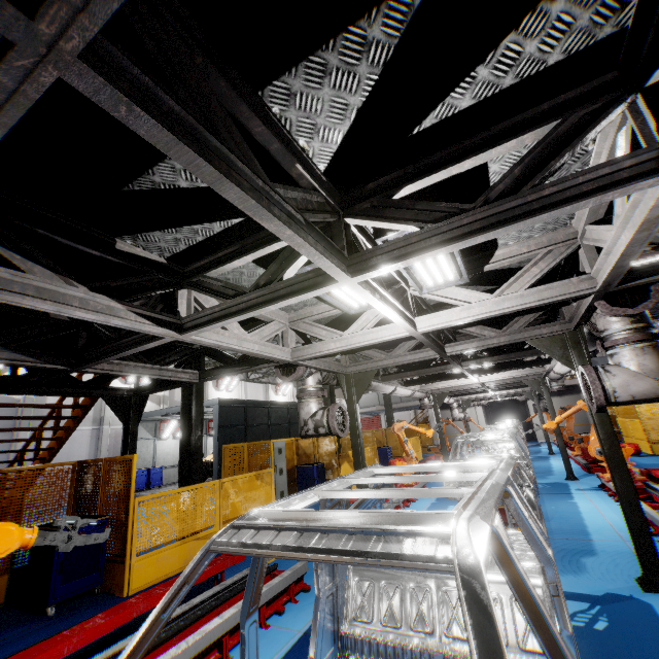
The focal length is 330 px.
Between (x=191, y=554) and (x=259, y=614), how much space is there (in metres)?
3.26

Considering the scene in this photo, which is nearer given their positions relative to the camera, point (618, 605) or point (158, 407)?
point (618, 605)

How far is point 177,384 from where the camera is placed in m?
6.34

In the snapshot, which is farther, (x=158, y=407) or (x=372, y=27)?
(x=158, y=407)

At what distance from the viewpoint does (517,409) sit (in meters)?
34.1

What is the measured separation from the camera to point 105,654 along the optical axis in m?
3.30

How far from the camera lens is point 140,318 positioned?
3162 mm

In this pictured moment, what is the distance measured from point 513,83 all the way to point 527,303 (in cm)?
238

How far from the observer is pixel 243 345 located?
14.2 ft

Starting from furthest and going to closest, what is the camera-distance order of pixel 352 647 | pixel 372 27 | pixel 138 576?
pixel 138 576 → pixel 352 647 → pixel 372 27

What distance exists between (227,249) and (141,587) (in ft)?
20.5

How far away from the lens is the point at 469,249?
399cm

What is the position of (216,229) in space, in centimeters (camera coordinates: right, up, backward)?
(-107, 95, -312)

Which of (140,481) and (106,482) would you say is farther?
(140,481)

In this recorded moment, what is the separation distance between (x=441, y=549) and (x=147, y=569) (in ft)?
22.5

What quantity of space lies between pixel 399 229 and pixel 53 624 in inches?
286

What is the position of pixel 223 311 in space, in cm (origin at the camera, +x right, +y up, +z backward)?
(-105, 18, -328)

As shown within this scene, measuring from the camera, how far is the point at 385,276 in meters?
4.46

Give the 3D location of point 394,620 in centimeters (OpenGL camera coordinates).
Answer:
(55, -244, -277)

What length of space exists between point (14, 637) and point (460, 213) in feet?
25.3

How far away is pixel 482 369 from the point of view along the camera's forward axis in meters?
9.28

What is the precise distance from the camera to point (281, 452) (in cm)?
1179

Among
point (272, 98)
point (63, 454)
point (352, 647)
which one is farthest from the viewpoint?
point (63, 454)
